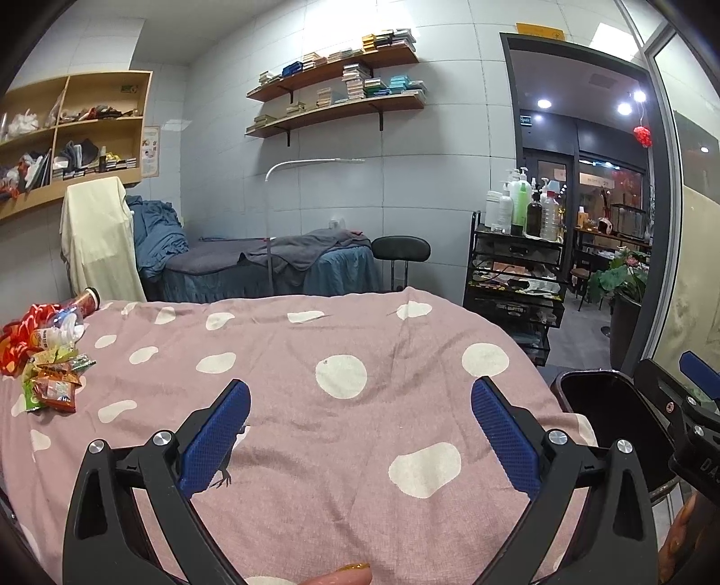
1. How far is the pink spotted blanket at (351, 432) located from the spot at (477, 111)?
1.50m.
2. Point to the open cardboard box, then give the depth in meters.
The camera can't see the open cardboard box from here.
